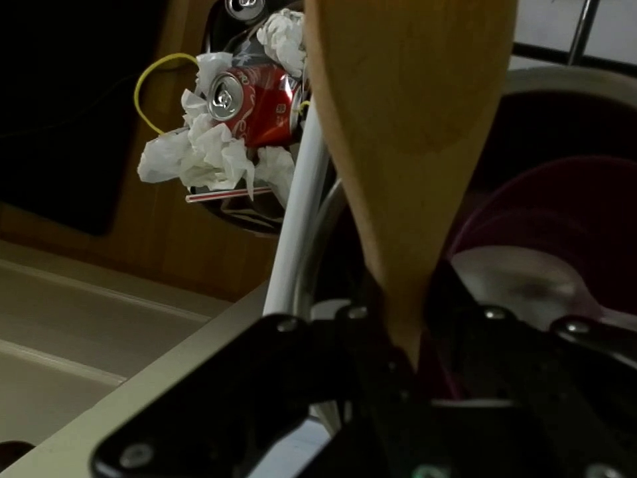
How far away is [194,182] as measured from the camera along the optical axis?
0.581m

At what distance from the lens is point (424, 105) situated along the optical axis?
13.0 cm

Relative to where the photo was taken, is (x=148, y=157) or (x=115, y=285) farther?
(x=115, y=285)

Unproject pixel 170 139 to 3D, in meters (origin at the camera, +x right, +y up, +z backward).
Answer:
(-0.169, 0.114, -0.554)

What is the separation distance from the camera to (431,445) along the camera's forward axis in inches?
2.94

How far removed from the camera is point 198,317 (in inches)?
45.40

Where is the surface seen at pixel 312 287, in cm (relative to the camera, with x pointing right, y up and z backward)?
(-0.2, -1.9, -19.1)

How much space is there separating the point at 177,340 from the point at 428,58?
965 mm

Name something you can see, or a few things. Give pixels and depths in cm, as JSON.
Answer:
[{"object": "silver spoon", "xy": [525, 279], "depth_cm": 19.9}, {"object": "red can", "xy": [267, 102], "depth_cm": 57.2}]

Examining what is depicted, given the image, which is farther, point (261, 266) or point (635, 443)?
point (261, 266)

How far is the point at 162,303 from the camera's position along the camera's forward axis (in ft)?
3.871

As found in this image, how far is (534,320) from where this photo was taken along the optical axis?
203mm

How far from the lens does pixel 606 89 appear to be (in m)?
0.167

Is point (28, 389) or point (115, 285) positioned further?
point (115, 285)

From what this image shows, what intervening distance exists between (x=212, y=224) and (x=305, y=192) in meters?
0.994

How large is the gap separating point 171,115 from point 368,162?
4.049 ft

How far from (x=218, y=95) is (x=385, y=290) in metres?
0.449

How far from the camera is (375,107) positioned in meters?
0.128
